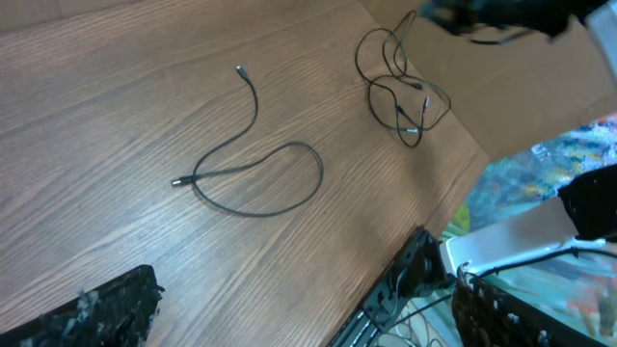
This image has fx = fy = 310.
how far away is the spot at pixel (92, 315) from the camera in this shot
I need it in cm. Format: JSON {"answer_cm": 6.7}
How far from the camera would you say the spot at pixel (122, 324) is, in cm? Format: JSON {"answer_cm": 8.0}
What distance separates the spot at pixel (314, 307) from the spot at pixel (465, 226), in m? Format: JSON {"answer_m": 0.851}
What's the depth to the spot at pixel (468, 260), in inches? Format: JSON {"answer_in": 17.9}
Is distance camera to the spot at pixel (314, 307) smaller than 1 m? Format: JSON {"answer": true}
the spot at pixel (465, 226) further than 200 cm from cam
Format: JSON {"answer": false}
